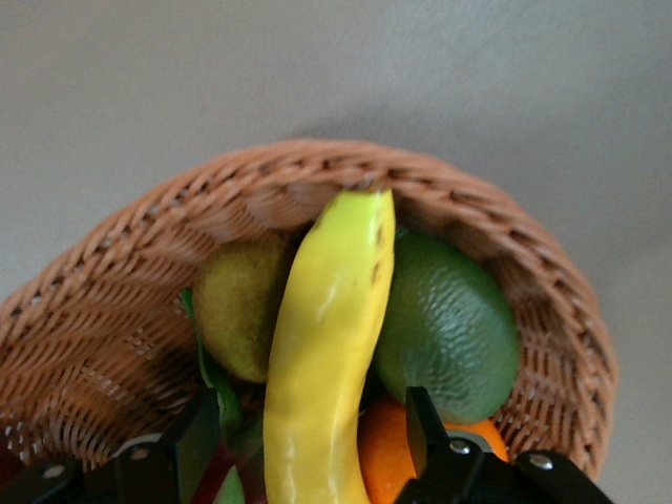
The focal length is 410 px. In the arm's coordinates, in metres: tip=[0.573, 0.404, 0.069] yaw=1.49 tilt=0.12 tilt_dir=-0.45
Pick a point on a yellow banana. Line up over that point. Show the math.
Yellow banana: pixel (337, 291)
Going straight down, the gripper lands at: (311, 401)
Gap right in the image ≈ 0.012 m
Gap up in the image ≈ 0.054 m
Image right, in the arm's axes = (cos(yaw), sin(yaw)) = (cos(1.49), sin(1.49)) = (0.081, 0.997)
Image up, in the arm's axes = (-sin(yaw), cos(yaw)) = (-0.997, 0.081)
Move = gap right · image right + gap up · image up = 0.012 · (0.081, 0.997) + 0.054 · (-0.997, 0.081) = (-0.053, 0.016) m
Target = tip + move = (0.573, 0.404) + (-0.053, 0.016) = (0.520, 0.420) m
Distance to move = √((-0.053)² + 0.016²) = 0.055 m
Lined up already (within 0.02 m)? 0.055 ≥ 0.02, so no
